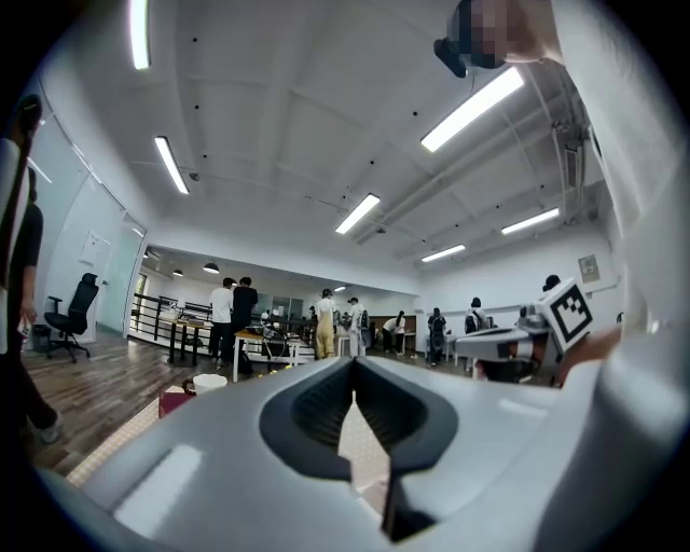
### How far back from the lens is the surface at (329, 132)? Report lengths in m. Roughly is fine.
2.0

### whats closer to the camera the surface at (306, 135) or the surface at (459, 254)
surface at (306, 135)

### Please tell me the depth of the surface at (285, 285) as seen from the camera. Report lengths in m. Roughly is fine.
5.7

### Tell me the distance from the viewpoint to the surface at (432, 139). Report lengths in m. Roughly is fine.
1.2

### Kindly provide the distance between the surface at (306, 135) and the surface at (285, 285). Report lengths in m. Roughly is fine.
4.7

